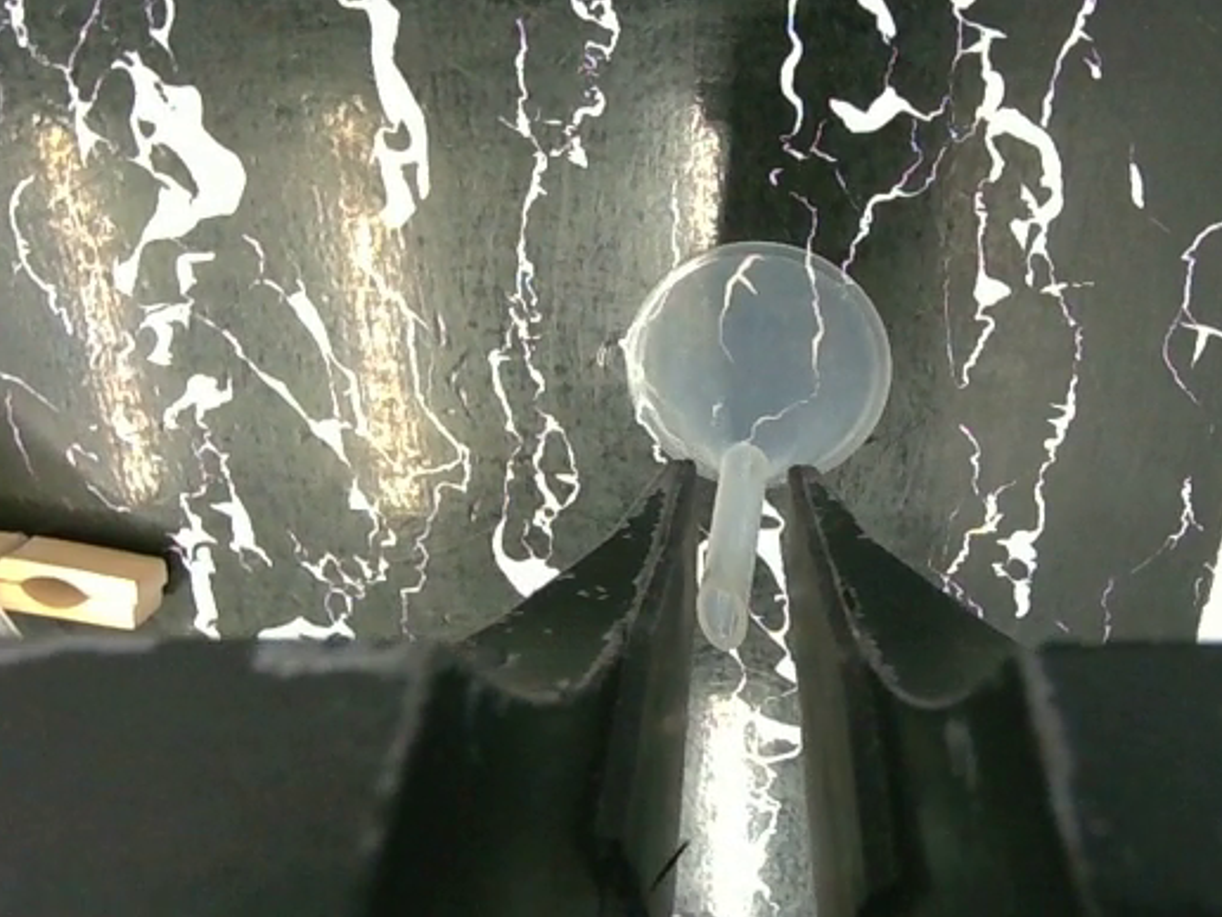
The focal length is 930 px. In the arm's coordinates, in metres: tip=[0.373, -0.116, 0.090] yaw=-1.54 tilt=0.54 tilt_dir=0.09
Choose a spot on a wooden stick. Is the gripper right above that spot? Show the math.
Wooden stick: at (74, 581)
Spot straight below the gripper: (756, 340)
Gap right in the picture ≈ -0.184 m
Gap up in the picture ≈ -0.066 m
Picture right, in the arm's axes = (cos(yaw), sin(yaw)) = (cos(-1.54), sin(-1.54)) = (0.031, -1.000)
Picture up, in the arm's axes = (-sin(yaw), cos(yaw)) = (1.000, 0.031)
Move = gap right * picture right + gap up * picture up = -0.184 * (0.031, -1.000) + (-0.066) * (1.000, 0.031) = (-0.072, 0.182) m
Target = tip + move = (0.373, -0.116) + (-0.072, 0.182) = (0.301, 0.066) m
Length of the move = sqrt((-0.072)^2 + 0.182^2) = 0.196 m
Lined up (within 0.02 m)? 0.196 >= 0.02, so no
